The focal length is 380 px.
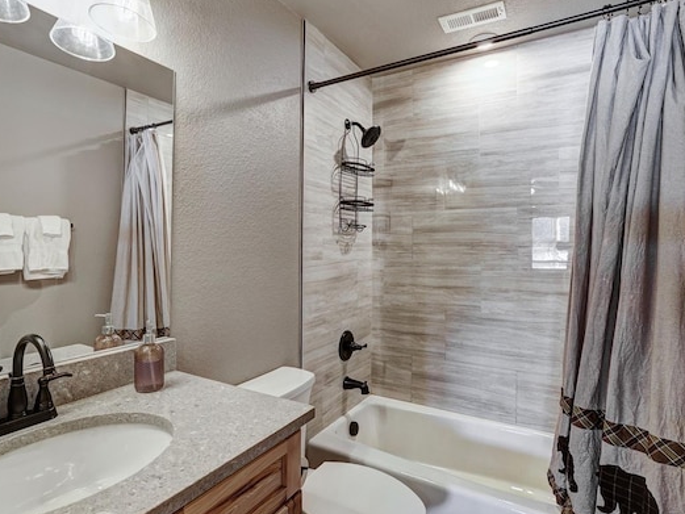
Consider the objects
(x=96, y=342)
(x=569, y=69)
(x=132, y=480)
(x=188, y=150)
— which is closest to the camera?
(x=132, y=480)

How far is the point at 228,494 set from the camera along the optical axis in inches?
32.1

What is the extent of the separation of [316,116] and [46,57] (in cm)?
134

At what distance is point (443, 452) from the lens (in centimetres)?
234

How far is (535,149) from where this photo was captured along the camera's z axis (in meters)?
2.19

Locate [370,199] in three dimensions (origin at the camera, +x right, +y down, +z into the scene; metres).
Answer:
(0.19, -0.41, 2.70)

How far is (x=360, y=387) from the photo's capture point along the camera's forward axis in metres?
2.32

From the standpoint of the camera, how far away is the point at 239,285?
5.46 ft

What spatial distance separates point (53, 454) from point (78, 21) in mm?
1183

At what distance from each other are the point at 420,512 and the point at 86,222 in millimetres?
1514

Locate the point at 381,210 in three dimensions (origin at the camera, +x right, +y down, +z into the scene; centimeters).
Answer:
(28, -33, 269)

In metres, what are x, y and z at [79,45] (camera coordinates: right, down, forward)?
(-0.77, -0.62, 1.10)

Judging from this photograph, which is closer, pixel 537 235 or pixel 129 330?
pixel 129 330

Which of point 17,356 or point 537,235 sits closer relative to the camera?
point 17,356

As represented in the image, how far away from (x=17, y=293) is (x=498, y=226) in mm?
2234

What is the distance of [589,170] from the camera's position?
1.47 meters

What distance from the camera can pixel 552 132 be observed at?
84.5 inches

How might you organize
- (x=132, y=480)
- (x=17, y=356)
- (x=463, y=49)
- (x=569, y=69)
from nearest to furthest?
(x=132, y=480) < (x=17, y=356) < (x=463, y=49) < (x=569, y=69)

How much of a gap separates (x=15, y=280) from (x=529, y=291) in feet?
7.54

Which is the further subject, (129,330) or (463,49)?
(463,49)

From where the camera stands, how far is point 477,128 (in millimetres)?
2360

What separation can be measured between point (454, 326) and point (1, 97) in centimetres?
232

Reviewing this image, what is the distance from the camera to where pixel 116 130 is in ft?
3.96
